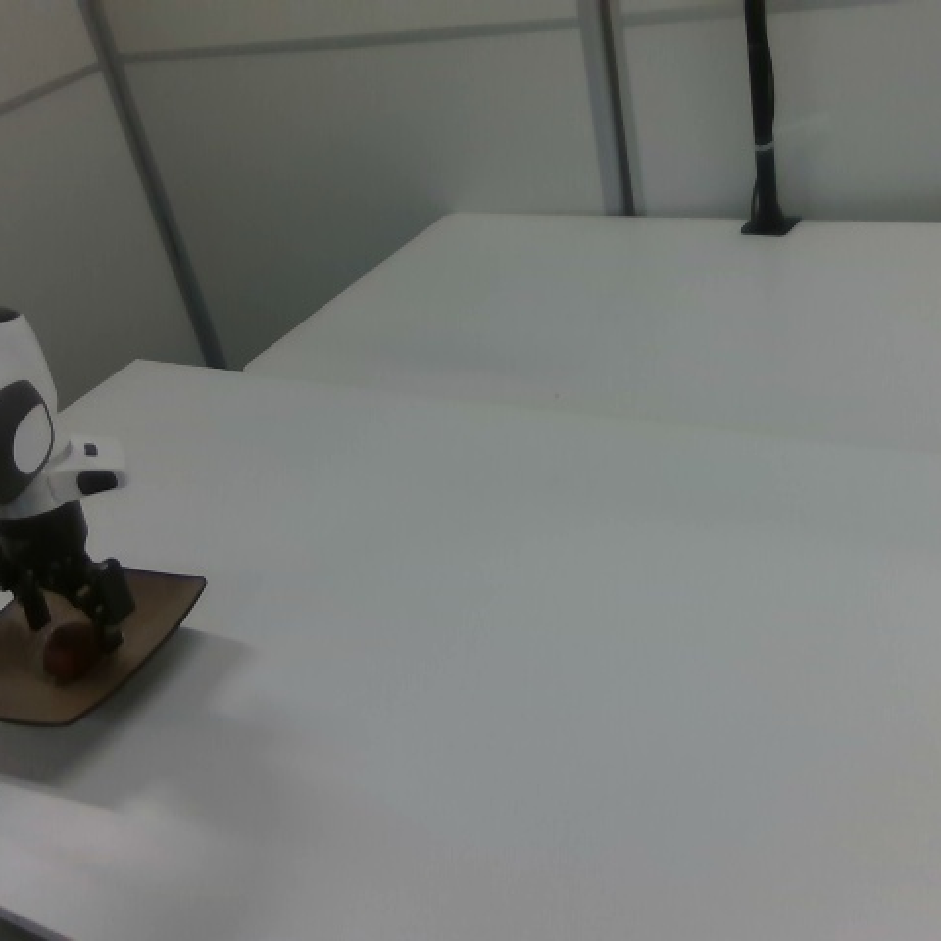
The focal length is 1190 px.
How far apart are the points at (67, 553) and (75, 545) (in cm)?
1.0
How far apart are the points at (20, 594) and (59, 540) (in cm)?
11.8
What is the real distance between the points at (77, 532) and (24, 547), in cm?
4.8
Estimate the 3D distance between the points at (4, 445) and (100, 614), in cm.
24.9
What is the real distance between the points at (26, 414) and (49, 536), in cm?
16.3
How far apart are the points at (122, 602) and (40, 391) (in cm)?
22.6
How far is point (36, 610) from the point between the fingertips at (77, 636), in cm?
4.9
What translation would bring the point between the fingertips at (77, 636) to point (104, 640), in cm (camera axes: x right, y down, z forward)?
3.9, -0.1, -3.5
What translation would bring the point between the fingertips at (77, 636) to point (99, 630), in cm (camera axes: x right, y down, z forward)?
3.6, -1.1, -4.2
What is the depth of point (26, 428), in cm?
95.5
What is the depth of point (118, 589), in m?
1.11
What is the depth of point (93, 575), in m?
1.09
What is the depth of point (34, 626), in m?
1.18
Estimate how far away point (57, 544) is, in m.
1.08
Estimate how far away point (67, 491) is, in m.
1.06
